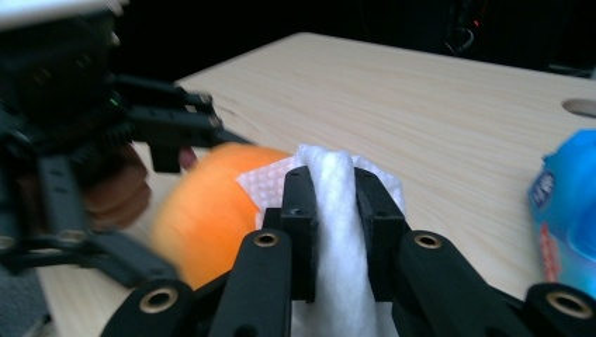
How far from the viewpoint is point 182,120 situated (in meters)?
0.172

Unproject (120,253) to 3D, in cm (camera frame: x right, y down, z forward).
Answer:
(-7.1, 3.4, 12.1)

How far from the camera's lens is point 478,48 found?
5.097 feet

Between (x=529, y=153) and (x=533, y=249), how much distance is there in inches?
4.87

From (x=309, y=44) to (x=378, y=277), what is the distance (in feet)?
2.101

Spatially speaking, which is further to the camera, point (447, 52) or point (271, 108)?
point (447, 52)

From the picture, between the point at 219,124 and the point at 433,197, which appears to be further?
the point at 433,197

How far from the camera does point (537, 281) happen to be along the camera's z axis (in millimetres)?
202

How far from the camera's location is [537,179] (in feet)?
0.773

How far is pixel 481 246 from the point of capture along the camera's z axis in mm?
227

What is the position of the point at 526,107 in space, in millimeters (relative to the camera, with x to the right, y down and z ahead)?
(277, -74, 367)

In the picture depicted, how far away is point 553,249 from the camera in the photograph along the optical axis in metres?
0.184

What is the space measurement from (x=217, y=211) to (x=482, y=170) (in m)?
0.270

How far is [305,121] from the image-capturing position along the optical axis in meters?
0.397

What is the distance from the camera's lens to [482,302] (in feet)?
0.164

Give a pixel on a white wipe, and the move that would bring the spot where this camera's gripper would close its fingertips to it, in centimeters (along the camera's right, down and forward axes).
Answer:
[336, 211], offset (0.2, 0.6, -2.6)

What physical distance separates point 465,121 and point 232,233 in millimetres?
341

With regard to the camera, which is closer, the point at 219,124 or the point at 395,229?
the point at 395,229
